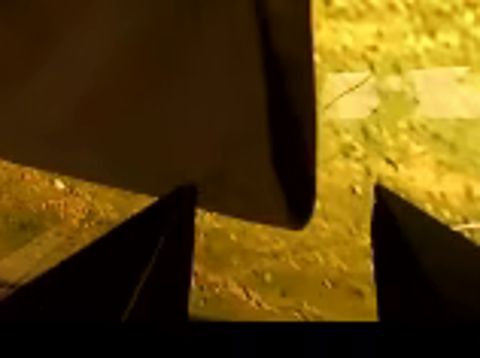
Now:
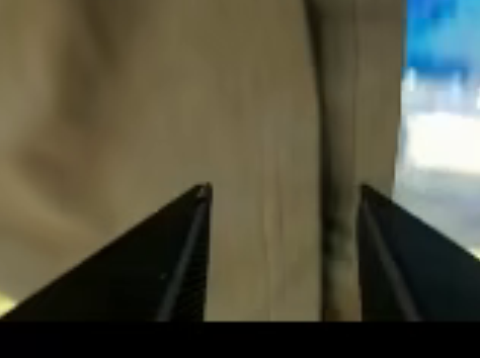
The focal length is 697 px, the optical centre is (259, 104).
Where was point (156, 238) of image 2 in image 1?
on the gripper
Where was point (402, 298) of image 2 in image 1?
on the gripper
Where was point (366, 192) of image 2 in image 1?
on the gripper
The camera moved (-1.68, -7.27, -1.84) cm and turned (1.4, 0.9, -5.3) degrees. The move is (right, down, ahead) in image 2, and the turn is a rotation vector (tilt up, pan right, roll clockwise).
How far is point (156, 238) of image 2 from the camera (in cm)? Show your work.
Same point in image 1: it moves with the camera, so can't triangulate
Depth by eye ≈ 13.0 cm
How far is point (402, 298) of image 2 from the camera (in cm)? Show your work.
Same point in image 1: it moves with the camera, so can't triangulate
Depth by eye ≈ 12.7 cm
